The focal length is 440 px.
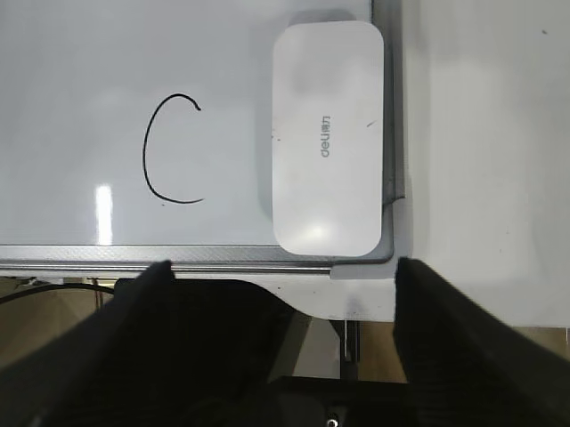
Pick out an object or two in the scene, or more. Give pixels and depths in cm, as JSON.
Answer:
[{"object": "eraser", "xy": [327, 133], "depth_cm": 23.8}]

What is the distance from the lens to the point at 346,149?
0.237 meters

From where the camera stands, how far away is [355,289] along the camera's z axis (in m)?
0.283

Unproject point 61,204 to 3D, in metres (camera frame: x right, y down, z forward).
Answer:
(-0.156, 0.005, 0.305)

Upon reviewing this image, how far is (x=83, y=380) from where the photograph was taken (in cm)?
6.9

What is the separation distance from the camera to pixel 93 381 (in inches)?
2.85

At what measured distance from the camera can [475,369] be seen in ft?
0.251

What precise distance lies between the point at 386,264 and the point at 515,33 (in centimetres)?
15.7

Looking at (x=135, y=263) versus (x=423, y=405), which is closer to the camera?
(x=423, y=405)

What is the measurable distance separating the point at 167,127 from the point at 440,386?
24.3cm

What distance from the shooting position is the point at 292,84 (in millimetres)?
242

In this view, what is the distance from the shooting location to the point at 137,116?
0.293 m

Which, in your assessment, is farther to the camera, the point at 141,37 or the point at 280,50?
the point at 141,37

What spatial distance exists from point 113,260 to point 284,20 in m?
0.193

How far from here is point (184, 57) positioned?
0.939 feet

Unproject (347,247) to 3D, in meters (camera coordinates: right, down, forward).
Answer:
(0.034, 0.028, 0.244)

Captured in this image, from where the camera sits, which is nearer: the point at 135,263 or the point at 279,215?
the point at 279,215

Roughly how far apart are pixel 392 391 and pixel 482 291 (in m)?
0.090
